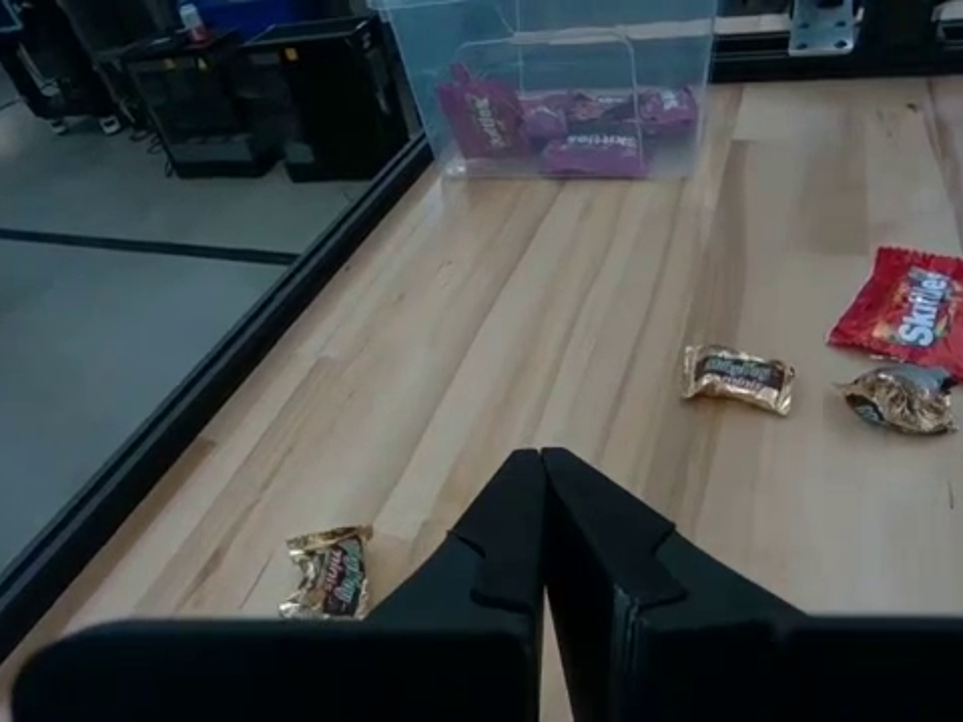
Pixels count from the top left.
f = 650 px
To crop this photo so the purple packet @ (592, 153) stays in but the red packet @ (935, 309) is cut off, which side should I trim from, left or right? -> Right
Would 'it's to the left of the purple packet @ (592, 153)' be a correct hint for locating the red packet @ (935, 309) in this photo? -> No
